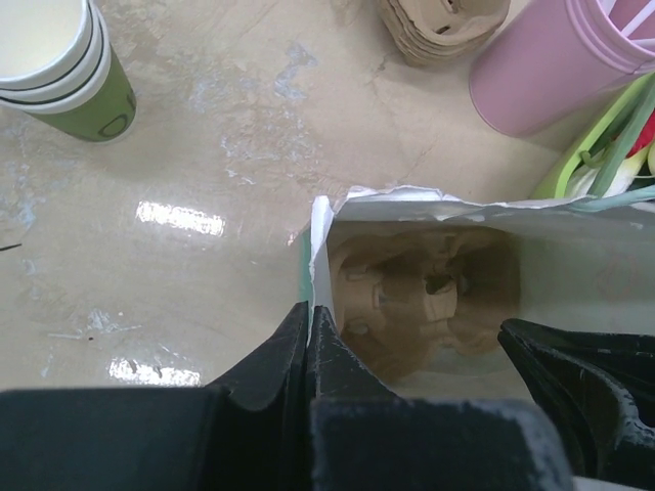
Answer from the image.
(1) So how far away from us is pixel [457, 386] in this picture? Tell me briefly.
Solution: 13.5in, roughly.
(2) Seen from the camera, which is farther off, pixel [489, 154] or pixel [9, 281]? Answer in a sentence.
Solution: Pixel [489, 154] sits farther back.
(3) depth from camera for pixel [243, 89]
Tell me briefly.
Solution: Looks like 14.6in.
(4) What distance separates pixel [140, 82] from the camera? Tell me briefly.
Solution: 14.0in or so.
(5) How much distance lies between pixel [489, 154] and pixel [165, 278], point to point? Tell me briefly.
Solution: Just about 13.3in.
(6) From pixel [9, 281], how far is pixel [140, 82]? Tell me briefly.
Solution: Straight line: 8.0in.
(7) Find the distance between pixel [165, 278] and the camera. Tell me briefly.
Solution: Somewhere near 13.7in.
(8) What is the true 3D distance from pixel [243, 89] to pixel [422, 267]? Tell me briefly.
Solution: approx 9.1in
